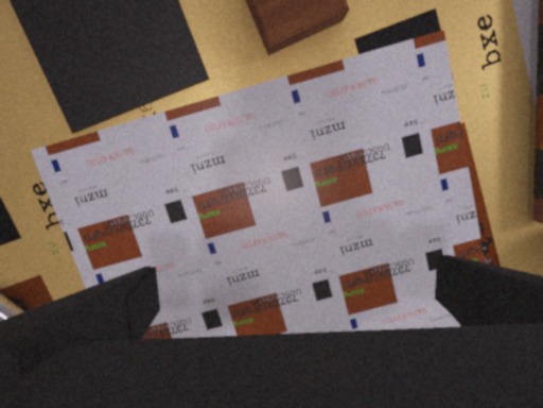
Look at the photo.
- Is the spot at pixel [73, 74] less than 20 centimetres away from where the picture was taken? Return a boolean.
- true
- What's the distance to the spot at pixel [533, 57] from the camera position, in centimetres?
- 16 centimetres
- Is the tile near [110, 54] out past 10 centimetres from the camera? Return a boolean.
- true
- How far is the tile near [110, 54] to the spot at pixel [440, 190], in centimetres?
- 18 centimetres
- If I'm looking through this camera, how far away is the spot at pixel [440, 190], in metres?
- 0.17 metres
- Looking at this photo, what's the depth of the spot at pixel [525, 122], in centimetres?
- 16 centimetres
